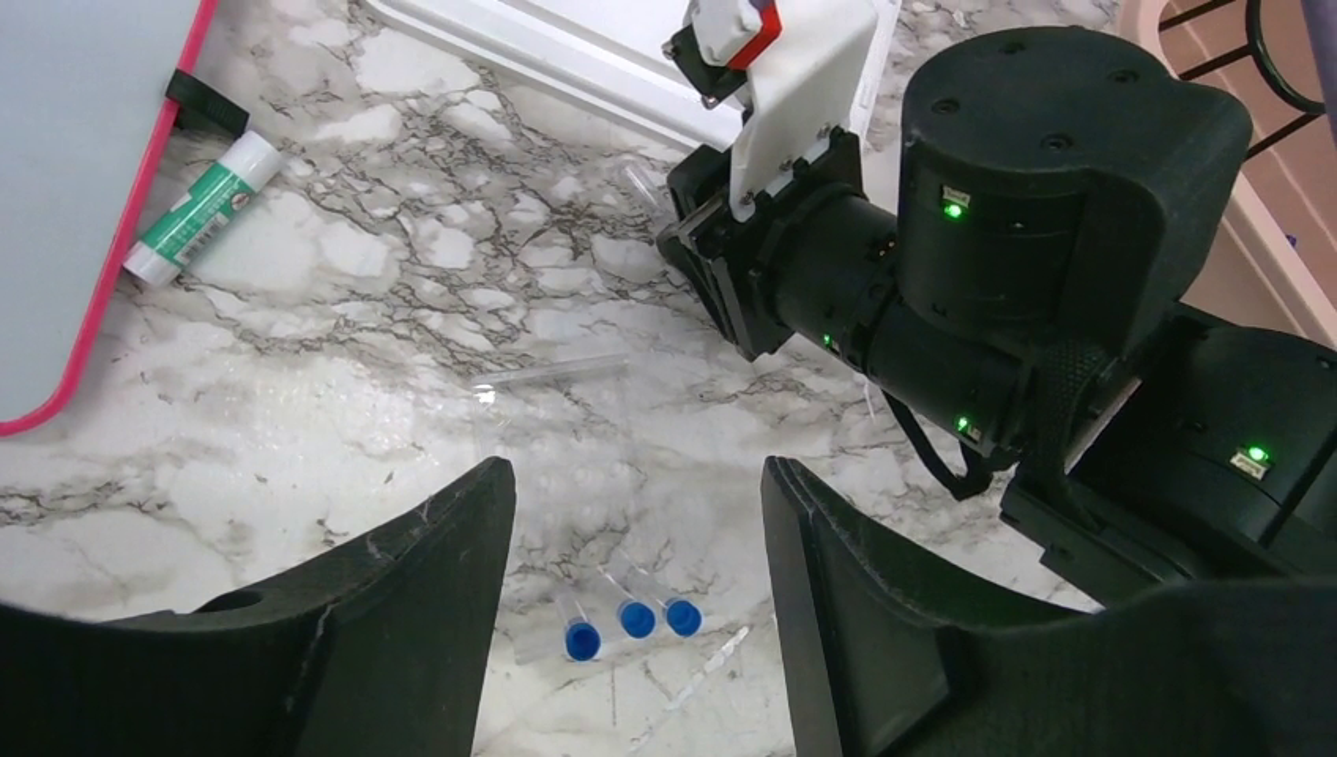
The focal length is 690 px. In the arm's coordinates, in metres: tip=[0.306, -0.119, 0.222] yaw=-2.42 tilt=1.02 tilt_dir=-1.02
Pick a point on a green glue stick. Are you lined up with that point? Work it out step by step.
Green glue stick: pixel (196, 213)
Spot straight below the gripper: (546, 472)
Offset right in the picture ≈ -0.157 m
Offset up in the picture ≈ 0.113 m
Picture right, in the arm's axes = (cos(yaw), sin(yaw)) = (cos(-2.42), sin(-2.42)) = (-0.751, -0.661)
Picture up, in the arm's axes = (-sin(yaw), cos(yaw)) = (0.661, -0.751)
Move = offset right · picture right + offset up · picture up = -0.157 · (-0.751, -0.661) + 0.113 · (0.661, -0.751) = (0.193, 0.019) m
Goal = tip + move = (0.306, -0.119) + (0.193, 0.019) = (0.499, -0.100) m
Distance to move = √(0.193² + 0.019²) = 0.194 m
Lined up (within 0.02 m)? 0.194 ≥ 0.02, so no
